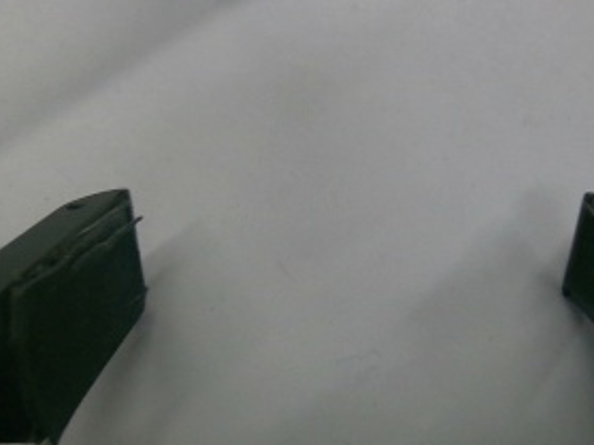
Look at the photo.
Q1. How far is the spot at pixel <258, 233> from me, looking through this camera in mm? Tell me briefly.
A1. Somewhere near 104 millimetres.

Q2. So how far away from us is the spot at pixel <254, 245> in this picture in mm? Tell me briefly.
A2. 103 millimetres or so.

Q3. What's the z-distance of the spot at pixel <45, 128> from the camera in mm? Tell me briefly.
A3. 118 millimetres from the camera.

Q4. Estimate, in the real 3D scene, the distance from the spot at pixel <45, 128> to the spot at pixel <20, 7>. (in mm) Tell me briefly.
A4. Looks like 45 millimetres.

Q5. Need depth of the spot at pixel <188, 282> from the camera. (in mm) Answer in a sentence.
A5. I'd say 100 millimetres.

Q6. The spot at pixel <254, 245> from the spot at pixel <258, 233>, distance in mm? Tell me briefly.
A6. Close to 3 millimetres.

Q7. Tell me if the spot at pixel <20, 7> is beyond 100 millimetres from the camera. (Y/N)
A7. Y

